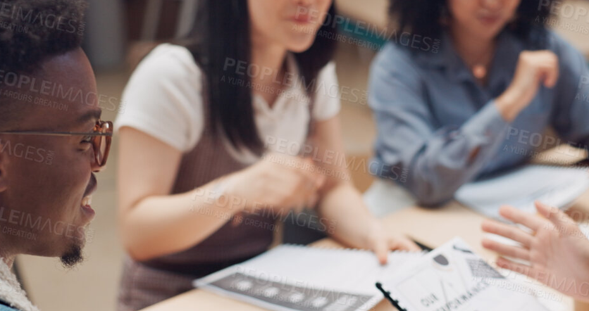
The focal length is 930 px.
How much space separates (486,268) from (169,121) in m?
0.76

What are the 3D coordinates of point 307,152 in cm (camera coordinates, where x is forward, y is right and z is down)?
(225, 3, -1)

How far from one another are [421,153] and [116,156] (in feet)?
9.37

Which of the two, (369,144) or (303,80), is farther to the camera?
(369,144)

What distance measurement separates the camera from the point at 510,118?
230cm

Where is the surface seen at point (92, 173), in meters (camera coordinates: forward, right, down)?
(1.08, -0.23, 0.02)

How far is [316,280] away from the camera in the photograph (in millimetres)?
1714

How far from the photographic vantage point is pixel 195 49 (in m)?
2.03

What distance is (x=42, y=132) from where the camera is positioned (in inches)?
37.5

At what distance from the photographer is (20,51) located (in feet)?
3.06

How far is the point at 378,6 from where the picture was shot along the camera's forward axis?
4191 mm

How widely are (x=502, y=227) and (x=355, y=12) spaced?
8.75ft

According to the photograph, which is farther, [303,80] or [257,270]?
[303,80]

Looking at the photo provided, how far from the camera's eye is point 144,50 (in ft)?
11.9

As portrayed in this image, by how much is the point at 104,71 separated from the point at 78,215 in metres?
5.10

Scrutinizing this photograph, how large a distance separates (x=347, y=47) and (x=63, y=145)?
5.92 meters

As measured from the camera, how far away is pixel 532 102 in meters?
2.57

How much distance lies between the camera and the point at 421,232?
2025 mm

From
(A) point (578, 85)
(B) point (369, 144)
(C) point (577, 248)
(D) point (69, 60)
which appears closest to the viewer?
(D) point (69, 60)

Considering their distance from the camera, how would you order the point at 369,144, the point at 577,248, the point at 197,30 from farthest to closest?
the point at 369,144, the point at 197,30, the point at 577,248

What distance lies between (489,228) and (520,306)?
0.15m

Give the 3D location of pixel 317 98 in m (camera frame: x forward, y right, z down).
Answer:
(2.24, 0.06, -0.14)

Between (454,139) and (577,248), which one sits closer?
(577,248)
